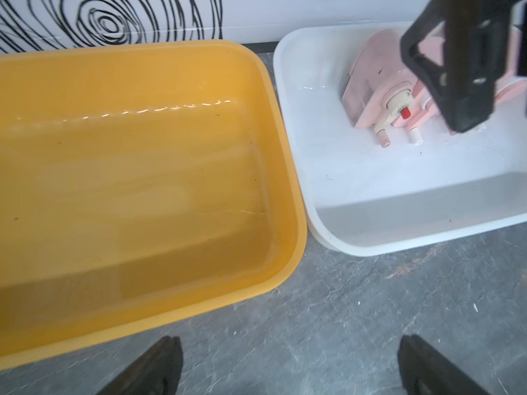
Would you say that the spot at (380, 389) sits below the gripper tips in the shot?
yes
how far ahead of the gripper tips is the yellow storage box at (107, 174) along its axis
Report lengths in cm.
19 centimetres
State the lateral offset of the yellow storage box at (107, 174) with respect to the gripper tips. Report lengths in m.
left 0.20 metres
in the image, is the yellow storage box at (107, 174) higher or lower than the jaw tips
higher
